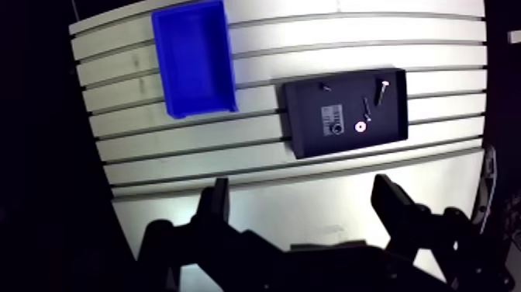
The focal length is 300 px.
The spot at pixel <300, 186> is 0 millimetres above the table.
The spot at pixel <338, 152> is 15 millimetres above the table.
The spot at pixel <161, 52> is 72 millimetres above the table.
